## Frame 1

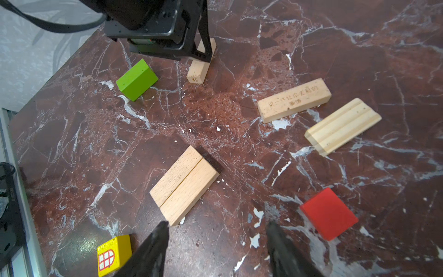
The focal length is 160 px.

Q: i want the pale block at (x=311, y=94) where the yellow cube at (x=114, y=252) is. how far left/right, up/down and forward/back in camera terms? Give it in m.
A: left: 0.223 metres; down: 0.167 metres; back: 0.003 metres
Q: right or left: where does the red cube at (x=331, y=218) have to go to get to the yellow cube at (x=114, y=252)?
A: left
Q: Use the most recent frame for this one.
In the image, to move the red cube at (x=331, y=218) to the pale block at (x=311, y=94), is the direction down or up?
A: up
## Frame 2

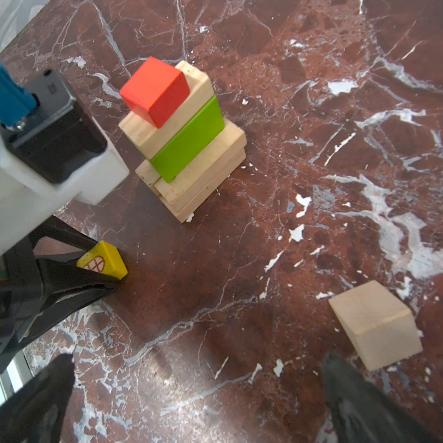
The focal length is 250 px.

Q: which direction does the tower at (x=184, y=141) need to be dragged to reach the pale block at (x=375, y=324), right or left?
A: right
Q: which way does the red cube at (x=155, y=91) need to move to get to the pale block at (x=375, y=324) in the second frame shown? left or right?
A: right
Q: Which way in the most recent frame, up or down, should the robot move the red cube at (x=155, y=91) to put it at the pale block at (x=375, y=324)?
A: down
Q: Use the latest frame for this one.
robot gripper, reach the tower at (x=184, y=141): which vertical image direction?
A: up
